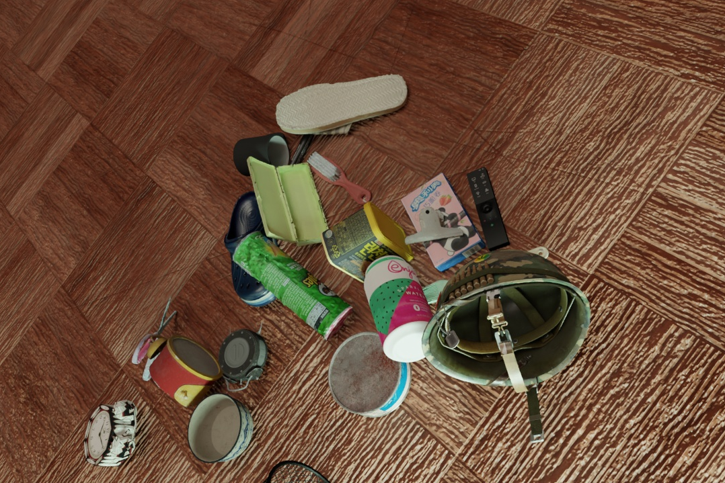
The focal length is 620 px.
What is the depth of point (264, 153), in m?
1.234
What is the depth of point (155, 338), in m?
1.196
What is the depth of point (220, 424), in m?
1.040
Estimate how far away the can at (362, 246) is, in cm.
103.2
